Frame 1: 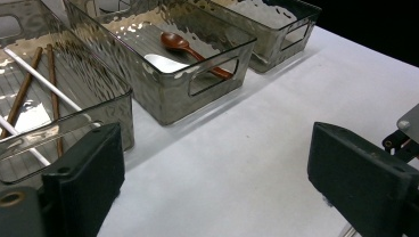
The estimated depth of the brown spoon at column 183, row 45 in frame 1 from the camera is 39.7 centimeters.
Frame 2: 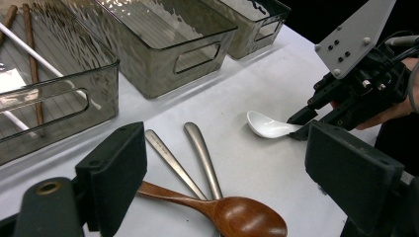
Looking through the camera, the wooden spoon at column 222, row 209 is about 19.2 centimeters away.
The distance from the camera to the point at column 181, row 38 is 38.5 centimeters.
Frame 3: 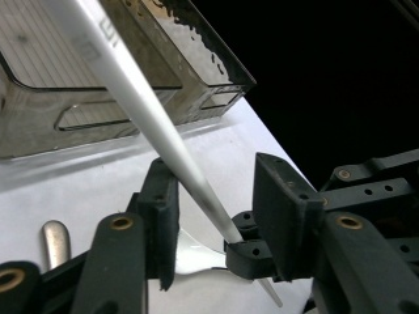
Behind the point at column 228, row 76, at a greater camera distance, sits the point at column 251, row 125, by 7.8 centimeters.
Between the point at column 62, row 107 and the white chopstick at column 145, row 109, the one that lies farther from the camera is the point at column 62, row 107.
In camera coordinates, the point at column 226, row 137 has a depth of 44.0 centimeters.
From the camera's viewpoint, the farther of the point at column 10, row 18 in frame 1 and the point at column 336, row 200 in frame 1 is the point at column 10, row 18 in frame 1.
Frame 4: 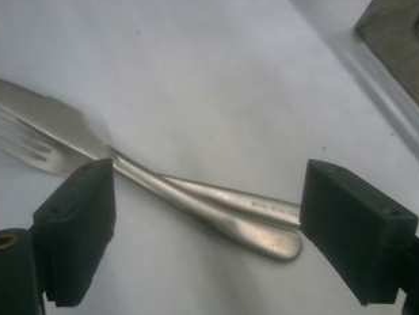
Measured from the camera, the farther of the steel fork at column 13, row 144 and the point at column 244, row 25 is the point at column 244, row 25.
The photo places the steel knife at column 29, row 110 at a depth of 17.7 centimeters.
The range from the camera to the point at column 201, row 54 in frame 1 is 41.7 centimeters.
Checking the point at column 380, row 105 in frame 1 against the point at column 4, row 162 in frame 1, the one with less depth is the point at column 4, row 162 in frame 1.
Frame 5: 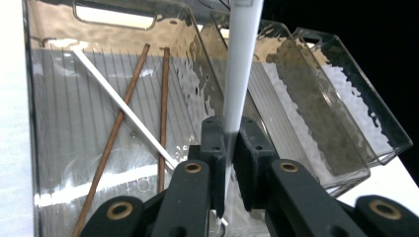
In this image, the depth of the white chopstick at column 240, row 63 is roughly 7.3 centimeters.
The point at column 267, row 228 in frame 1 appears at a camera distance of 22.6 centimeters.
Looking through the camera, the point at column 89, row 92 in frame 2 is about 19.2 centimeters away.
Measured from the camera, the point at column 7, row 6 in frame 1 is 31.3 centimeters away.
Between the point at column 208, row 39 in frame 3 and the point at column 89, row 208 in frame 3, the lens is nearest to the point at column 89, row 208 in frame 3.
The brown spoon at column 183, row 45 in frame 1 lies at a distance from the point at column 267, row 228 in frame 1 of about 29.2 centimeters.
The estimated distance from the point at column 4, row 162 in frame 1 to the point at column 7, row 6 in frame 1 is 22.1 centimeters.
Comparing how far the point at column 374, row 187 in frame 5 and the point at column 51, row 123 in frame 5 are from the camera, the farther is the point at column 374, row 187 in frame 5.
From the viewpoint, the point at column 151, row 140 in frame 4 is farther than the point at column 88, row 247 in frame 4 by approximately 10.4 centimeters.
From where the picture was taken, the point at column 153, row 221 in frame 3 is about 6.9 centimeters away.
